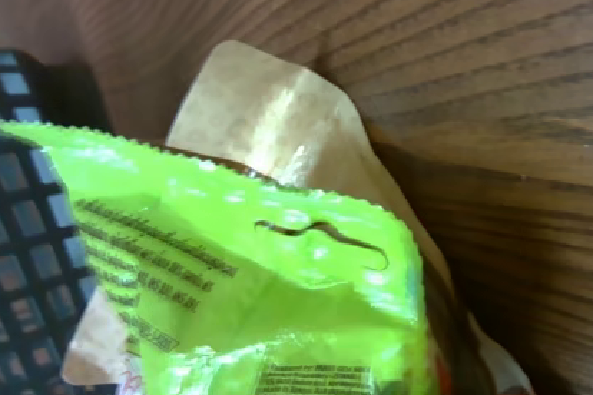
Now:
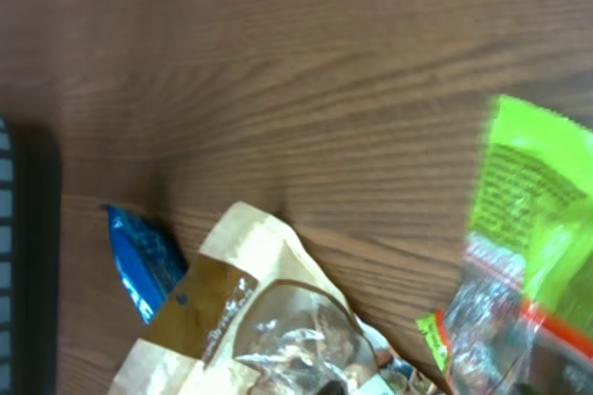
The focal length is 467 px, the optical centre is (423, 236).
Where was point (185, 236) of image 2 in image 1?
hidden
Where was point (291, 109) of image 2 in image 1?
out of view
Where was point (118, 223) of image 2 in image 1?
hidden
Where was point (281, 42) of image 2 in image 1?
out of view
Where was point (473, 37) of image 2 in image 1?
out of view
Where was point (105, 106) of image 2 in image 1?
[104, 2]
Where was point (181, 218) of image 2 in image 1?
hidden
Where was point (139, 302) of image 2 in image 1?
hidden
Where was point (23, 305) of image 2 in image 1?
hidden
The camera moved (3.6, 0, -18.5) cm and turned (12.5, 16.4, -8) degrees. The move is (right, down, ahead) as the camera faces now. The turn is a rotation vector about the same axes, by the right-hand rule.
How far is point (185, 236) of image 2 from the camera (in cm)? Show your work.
In image 1: hidden, so can't triangulate
Estimated depth ≈ 40.2 cm
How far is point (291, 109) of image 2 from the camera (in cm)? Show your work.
In image 1: out of view, so can't triangulate
Estimated depth ≈ 33.5 cm
